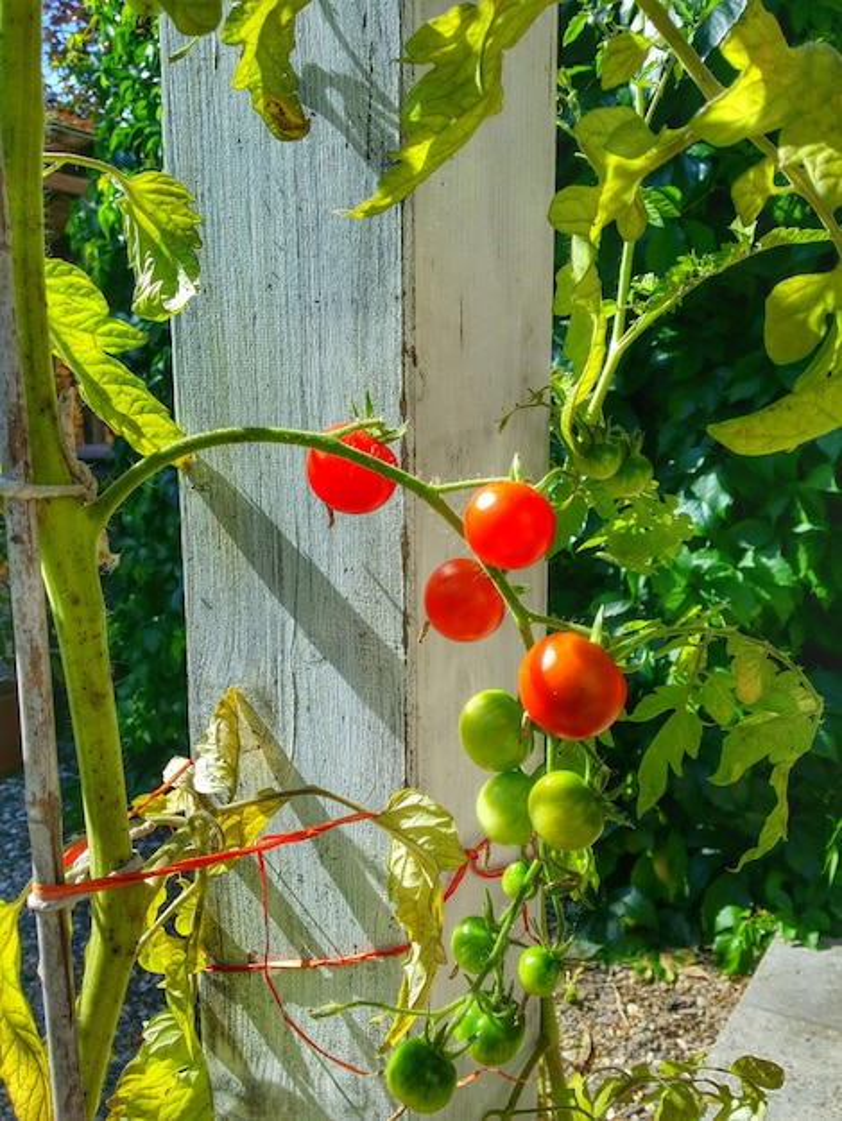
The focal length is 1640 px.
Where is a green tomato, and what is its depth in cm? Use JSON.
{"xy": [493, 731], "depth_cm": 45.2}
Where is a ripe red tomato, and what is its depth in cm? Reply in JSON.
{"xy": [570, 686], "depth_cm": 41.1}
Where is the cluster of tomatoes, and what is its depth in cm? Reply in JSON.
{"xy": [495, 747], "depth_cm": 45.3}
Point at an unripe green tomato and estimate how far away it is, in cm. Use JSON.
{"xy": [506, 808], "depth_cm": 46.2}
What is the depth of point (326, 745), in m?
0.517
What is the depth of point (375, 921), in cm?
51.6
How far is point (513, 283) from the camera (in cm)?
53.8
